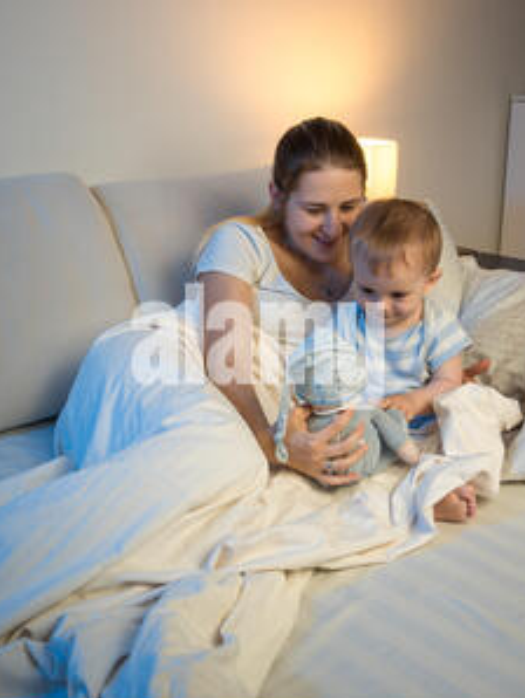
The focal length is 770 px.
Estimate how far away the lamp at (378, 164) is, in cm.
227.1
